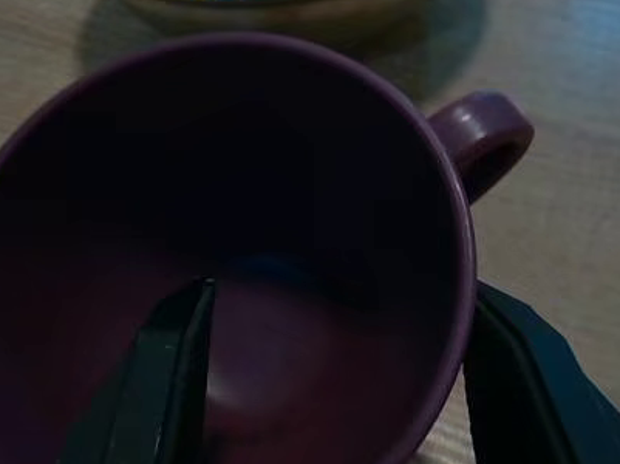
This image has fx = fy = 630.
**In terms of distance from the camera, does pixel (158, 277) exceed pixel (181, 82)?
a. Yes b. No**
a

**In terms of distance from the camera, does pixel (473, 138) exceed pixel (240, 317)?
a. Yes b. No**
b

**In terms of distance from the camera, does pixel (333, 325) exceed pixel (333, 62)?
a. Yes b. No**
a

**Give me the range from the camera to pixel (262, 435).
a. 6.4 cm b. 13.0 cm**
b

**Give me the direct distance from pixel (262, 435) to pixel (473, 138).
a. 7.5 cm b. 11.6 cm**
a

